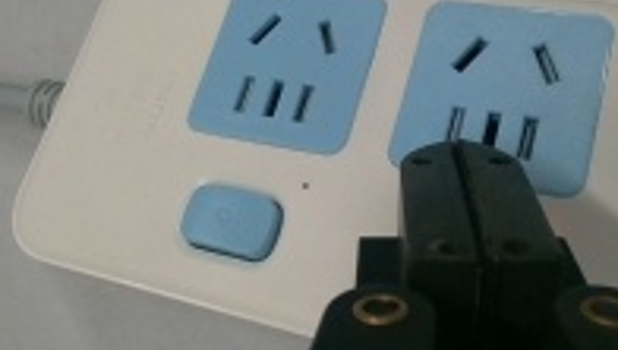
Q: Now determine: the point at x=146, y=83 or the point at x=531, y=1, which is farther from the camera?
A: Between the point at x=146, y=83 and the point at x=531, y=1, the greater distance from the camera belongs to the point at x=146, y=83.
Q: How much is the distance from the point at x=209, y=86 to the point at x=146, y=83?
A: A string stretched from the point at x=209, y=86 to the point at x=146, y=83 would measure 1.5 centimetres.
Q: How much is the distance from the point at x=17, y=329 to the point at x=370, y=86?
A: Between the point at x=17, y=329 and the point at x=370, y=86, the distance is 10.6 centimetres.
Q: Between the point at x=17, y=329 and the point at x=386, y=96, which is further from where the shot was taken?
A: Between the point at x=386, y=96 and the point at x=17, y=329, the one lying at greater depth is the point at x=17, y=329.
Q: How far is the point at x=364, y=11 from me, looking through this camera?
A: Relative to the camera, the point at x=364, y=11 sits at a depth of 13.1 centimetres.
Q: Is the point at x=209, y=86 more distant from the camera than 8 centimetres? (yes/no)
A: yes
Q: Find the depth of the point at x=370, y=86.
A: From where the picture was taken, the point at x=370, y=86 is about 12.6 centimetres away.
